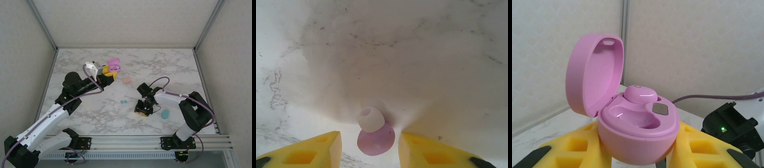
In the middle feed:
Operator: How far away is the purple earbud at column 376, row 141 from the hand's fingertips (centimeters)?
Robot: roughly 1.1 cm
